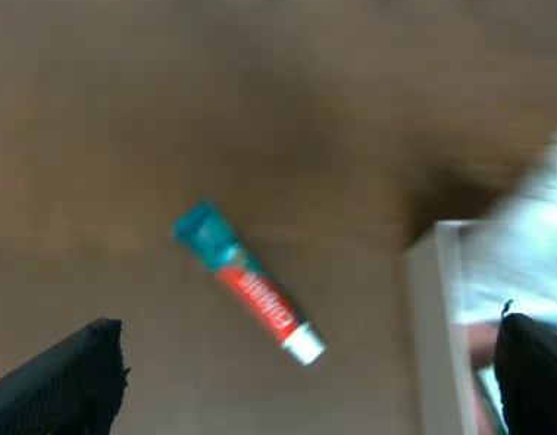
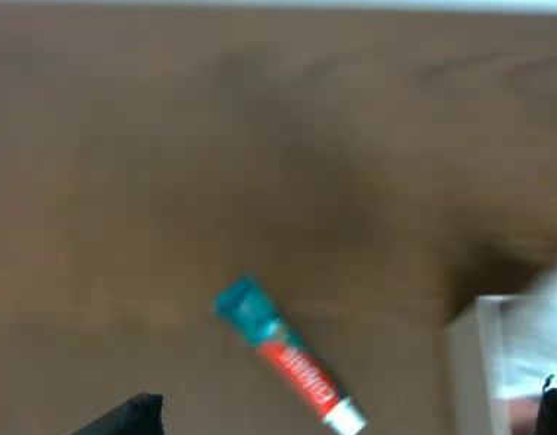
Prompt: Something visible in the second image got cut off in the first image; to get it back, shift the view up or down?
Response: up

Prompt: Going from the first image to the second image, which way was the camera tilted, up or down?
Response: up

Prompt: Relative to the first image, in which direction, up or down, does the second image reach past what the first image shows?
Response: up

